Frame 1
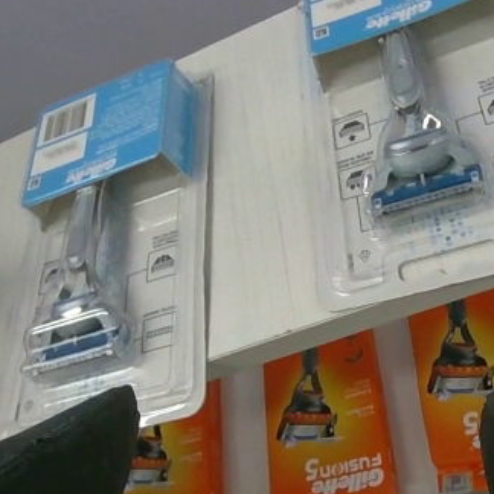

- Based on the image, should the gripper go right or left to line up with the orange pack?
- Right.
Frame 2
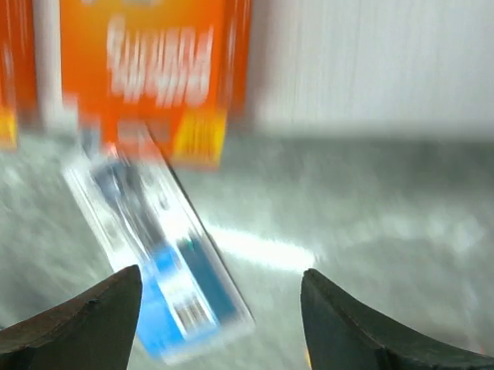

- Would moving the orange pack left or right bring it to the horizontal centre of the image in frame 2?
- Right.
